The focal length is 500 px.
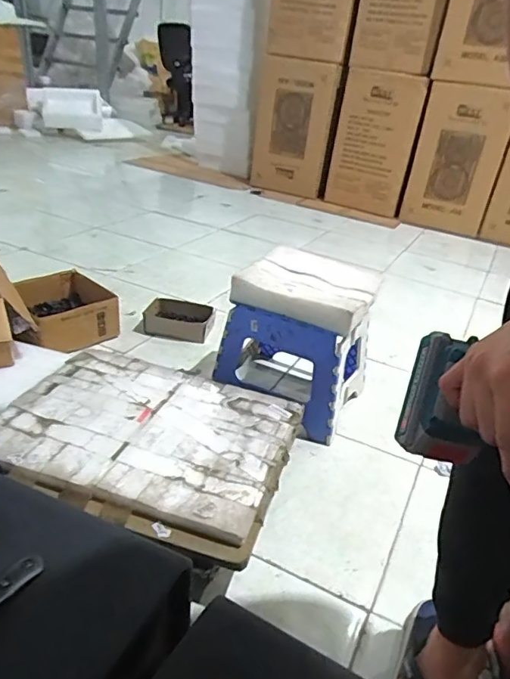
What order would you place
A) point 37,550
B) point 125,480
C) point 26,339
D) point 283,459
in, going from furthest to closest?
point 26,339 → point 283,459 → point 125,480 → point 37,550

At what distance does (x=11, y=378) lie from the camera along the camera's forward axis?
106.7 centimetres

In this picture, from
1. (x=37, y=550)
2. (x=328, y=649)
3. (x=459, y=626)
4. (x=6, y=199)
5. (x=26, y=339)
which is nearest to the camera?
(x=37, y=550)

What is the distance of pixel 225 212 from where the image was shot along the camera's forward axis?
9.062 feet

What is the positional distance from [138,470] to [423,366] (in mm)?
527

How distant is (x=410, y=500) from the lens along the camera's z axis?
0.948 meters

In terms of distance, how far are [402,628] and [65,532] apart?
20.63 inches

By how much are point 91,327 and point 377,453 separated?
0.797 m

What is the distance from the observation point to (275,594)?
2.461ft

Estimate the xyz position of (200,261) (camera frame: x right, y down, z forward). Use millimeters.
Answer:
(-220, -305, 2066)

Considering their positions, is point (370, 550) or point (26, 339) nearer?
point (370, 550)

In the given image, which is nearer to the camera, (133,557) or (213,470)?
(133,557)

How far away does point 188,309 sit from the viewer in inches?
59.54

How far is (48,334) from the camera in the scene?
1252mm

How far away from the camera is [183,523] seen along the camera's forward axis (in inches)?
29.25

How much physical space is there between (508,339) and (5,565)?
1.579 feet

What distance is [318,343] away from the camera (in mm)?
1049

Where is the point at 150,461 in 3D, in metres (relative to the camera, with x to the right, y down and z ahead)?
(-0.175, 0.207, 0.832)

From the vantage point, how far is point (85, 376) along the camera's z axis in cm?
102.9

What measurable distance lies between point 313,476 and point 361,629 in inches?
12.57

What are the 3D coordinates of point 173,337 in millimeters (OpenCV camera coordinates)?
(-234, -2, 1460)

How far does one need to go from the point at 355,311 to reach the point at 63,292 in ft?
2.863

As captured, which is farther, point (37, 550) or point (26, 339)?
point (26, 339)
